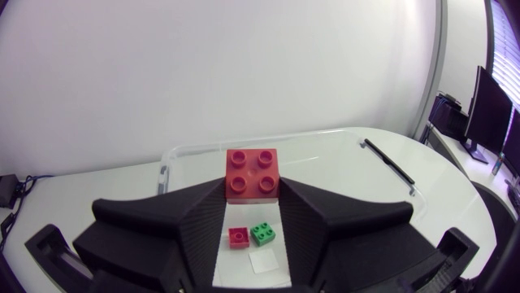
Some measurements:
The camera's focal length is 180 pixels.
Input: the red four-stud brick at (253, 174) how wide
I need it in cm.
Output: around 3.1 centimeters
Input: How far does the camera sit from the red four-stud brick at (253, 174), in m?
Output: around 0.103 meters
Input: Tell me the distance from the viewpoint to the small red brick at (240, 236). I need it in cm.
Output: around 26.7 centimeters
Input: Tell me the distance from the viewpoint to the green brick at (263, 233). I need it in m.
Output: around 0.271 meters
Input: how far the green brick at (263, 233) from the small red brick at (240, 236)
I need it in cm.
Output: around 3.9 centimeters
